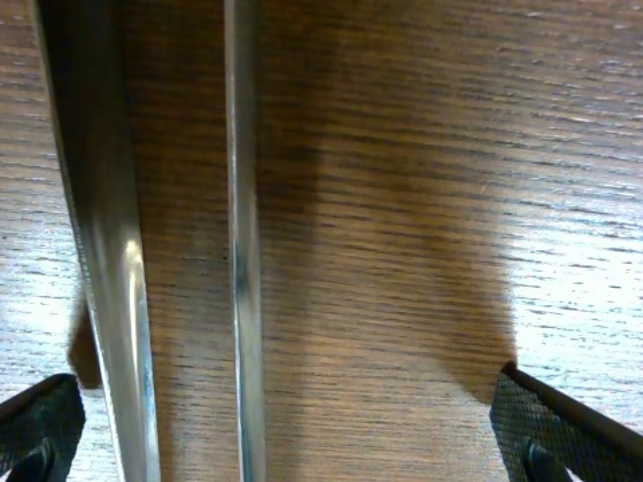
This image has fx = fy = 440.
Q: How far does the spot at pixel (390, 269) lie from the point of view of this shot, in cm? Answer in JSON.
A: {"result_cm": 8}
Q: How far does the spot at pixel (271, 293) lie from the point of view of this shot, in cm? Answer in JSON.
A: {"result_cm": 8}
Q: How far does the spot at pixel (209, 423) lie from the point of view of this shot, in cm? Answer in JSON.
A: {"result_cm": 10}
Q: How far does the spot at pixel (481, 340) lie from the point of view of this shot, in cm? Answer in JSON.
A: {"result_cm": 9}
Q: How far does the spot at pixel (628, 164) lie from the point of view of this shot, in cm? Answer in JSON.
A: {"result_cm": 7}
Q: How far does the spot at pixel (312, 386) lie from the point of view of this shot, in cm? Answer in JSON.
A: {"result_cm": 10}
